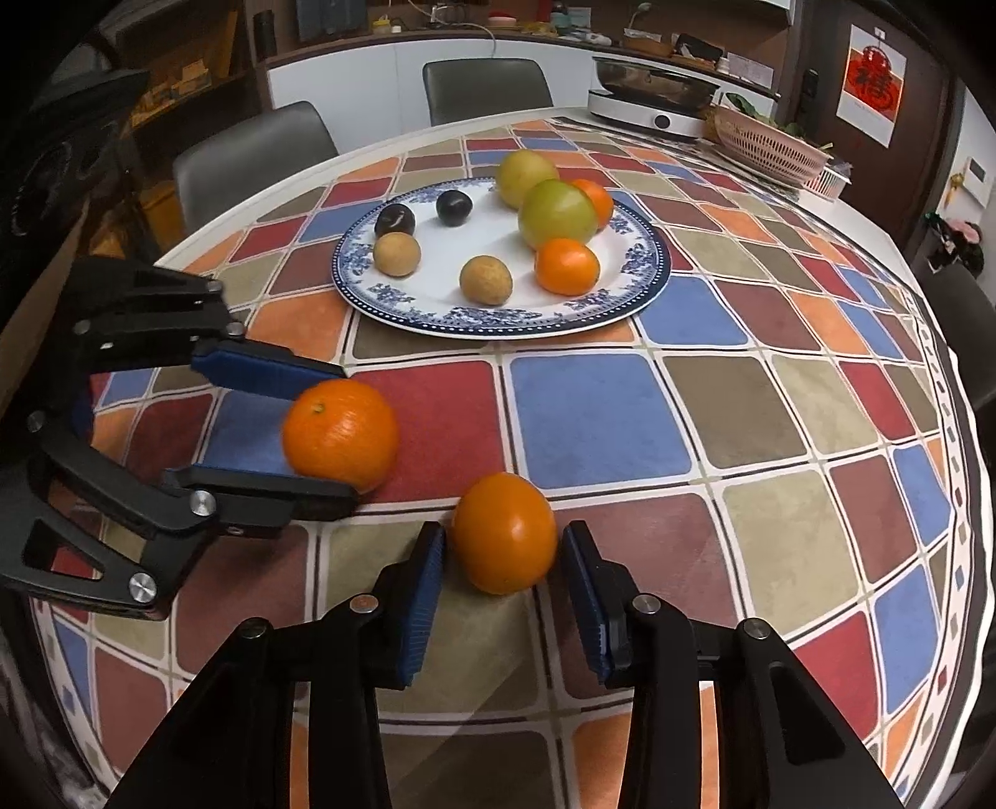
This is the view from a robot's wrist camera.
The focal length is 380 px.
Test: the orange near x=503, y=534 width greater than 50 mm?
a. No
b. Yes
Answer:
a.
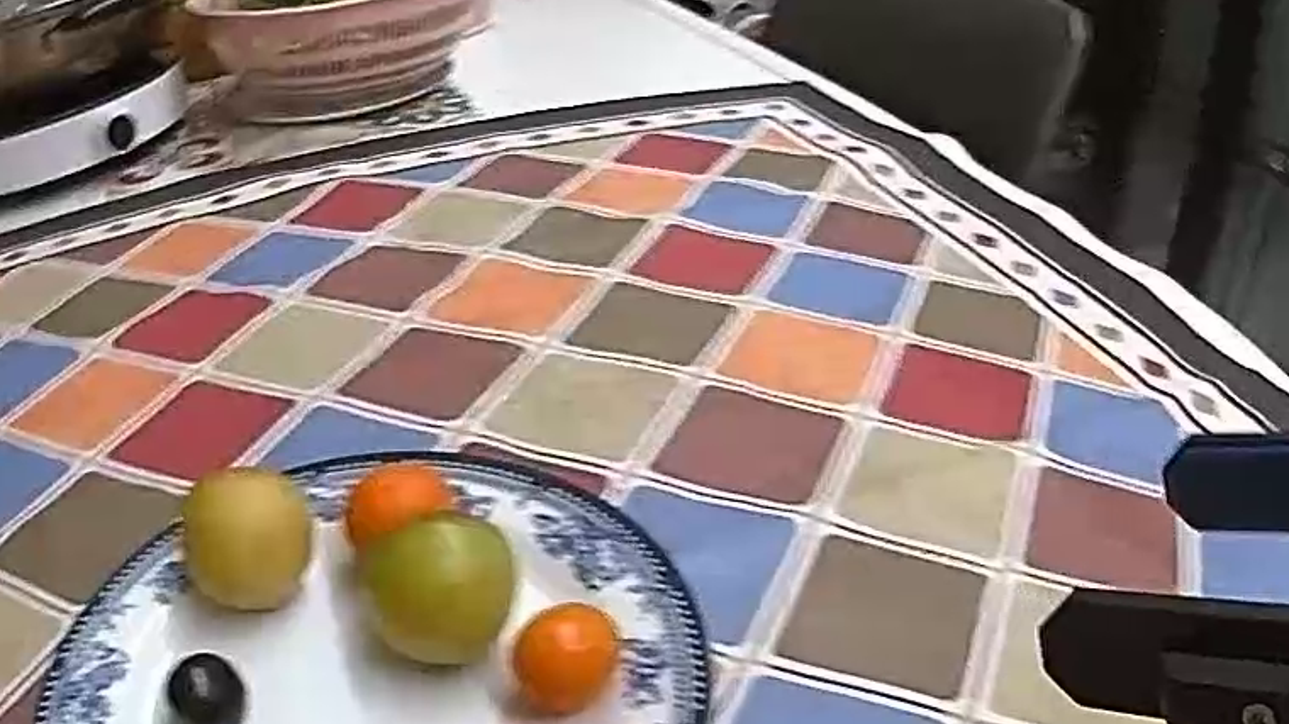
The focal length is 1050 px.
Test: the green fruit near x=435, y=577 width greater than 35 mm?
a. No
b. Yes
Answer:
b.
